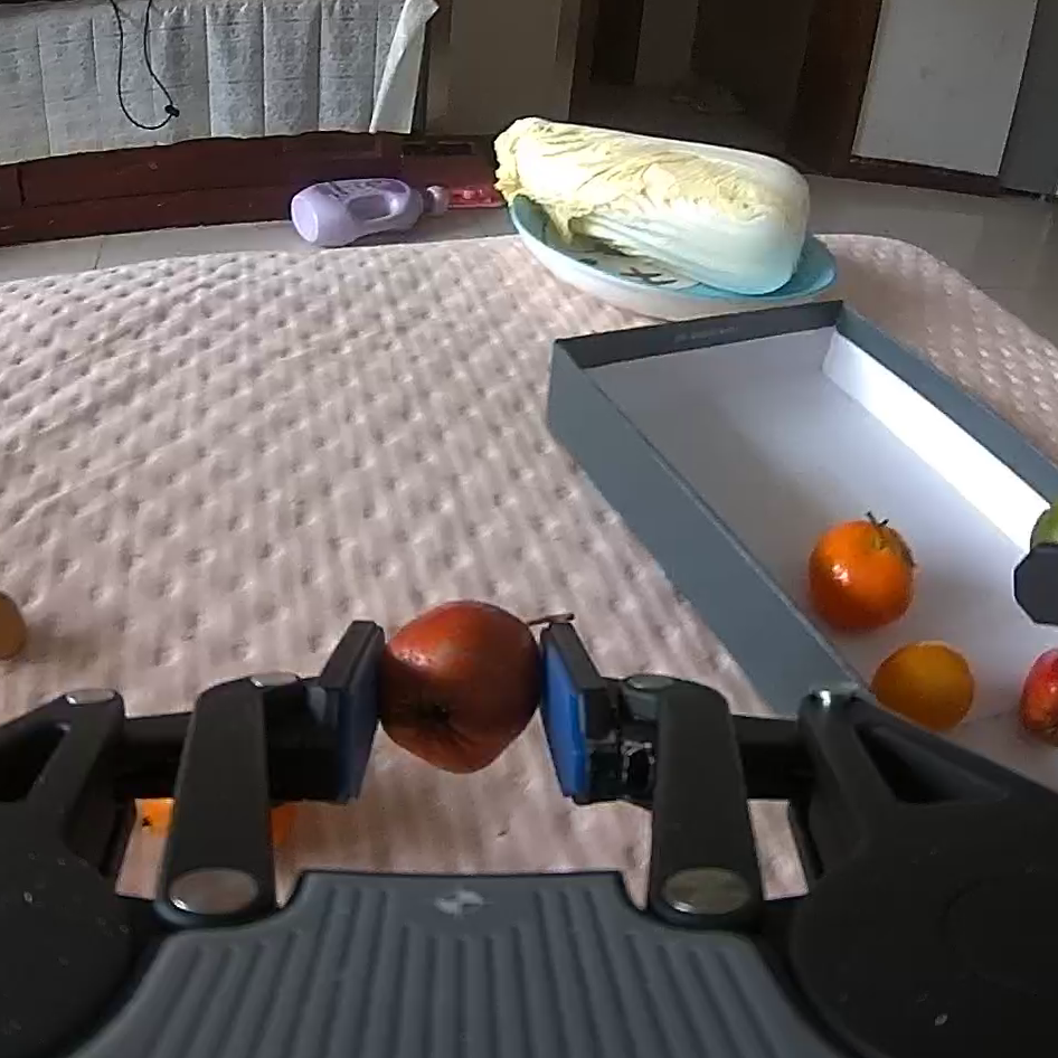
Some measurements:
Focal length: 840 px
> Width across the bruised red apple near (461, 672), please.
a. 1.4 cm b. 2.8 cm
b
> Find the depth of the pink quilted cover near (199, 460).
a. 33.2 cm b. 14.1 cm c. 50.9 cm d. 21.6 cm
a
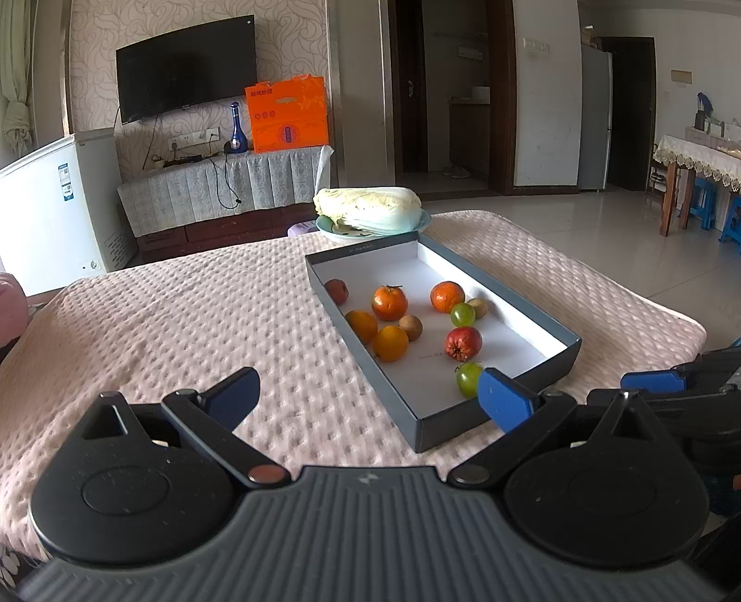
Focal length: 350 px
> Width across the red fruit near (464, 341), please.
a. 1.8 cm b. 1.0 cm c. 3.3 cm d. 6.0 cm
c
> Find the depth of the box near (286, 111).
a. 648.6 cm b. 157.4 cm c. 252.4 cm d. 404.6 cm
b
